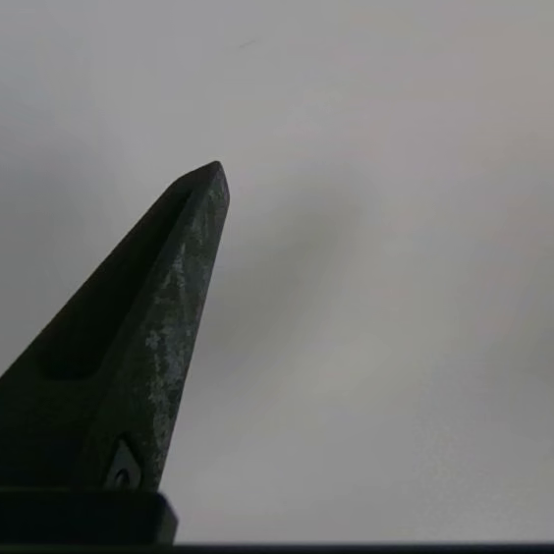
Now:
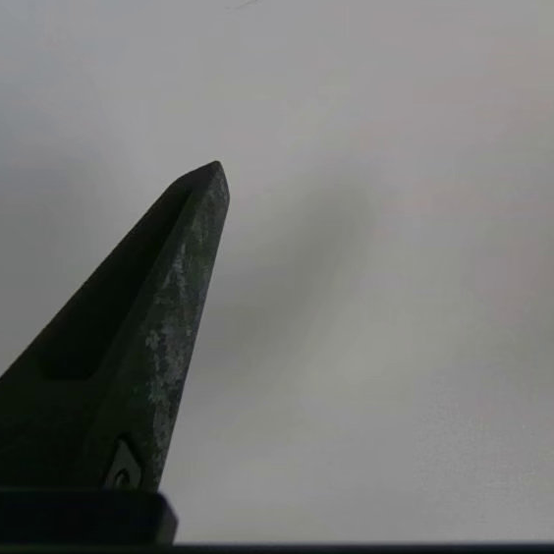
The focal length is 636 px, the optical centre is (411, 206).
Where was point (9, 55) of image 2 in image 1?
[14, 91]
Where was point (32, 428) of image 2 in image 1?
on the gripper
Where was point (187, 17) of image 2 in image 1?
[186, 54]
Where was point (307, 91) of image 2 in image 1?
[302, 128]
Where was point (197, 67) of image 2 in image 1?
[196, 103]
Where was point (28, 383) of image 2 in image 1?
on the gripper
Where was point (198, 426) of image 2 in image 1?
[194, 454]
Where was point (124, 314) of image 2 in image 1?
on the gripper
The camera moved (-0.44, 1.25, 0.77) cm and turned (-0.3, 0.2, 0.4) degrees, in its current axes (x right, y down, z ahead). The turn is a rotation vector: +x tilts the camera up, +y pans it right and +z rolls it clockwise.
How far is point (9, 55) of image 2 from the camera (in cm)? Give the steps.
Same point in image 1: (14, 91)
Lens distortion: too large to triangulate
Depth by eye ≈ 25.3 cm
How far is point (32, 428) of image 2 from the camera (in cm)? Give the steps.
Same point in image 1: it moves with the camera, so can't triangulate
Depth by eye ≈ 6.8 cm
